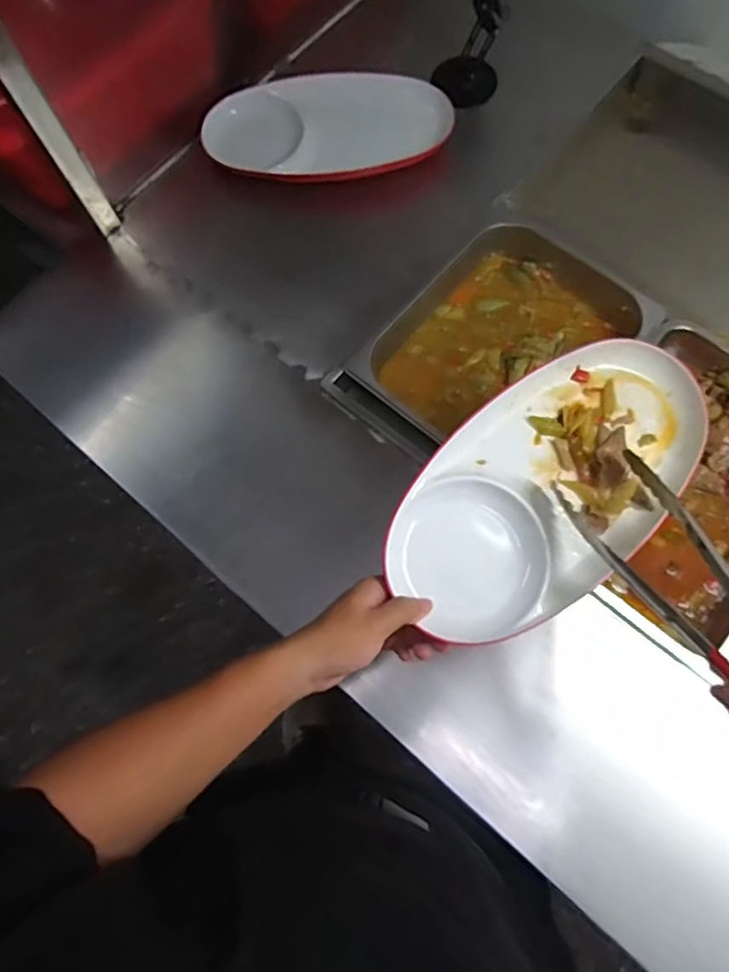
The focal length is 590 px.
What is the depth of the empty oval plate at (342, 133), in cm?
82.0
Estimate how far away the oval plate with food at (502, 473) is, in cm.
52.6
